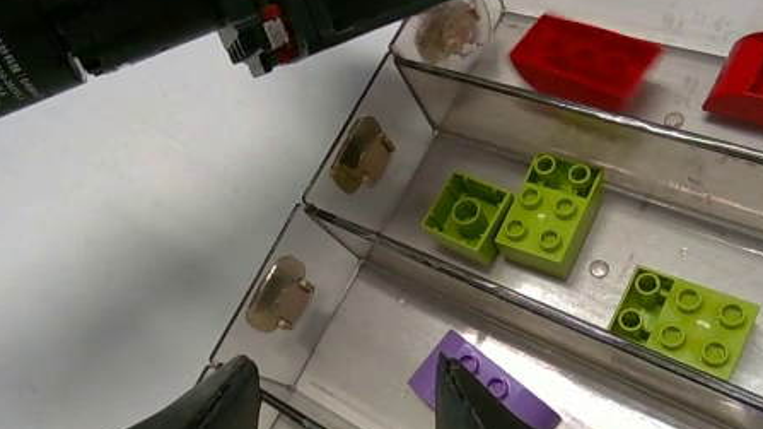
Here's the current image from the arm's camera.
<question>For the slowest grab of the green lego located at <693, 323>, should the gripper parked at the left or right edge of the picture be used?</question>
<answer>left</answer>
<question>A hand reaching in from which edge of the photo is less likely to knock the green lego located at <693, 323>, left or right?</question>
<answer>left</answer>
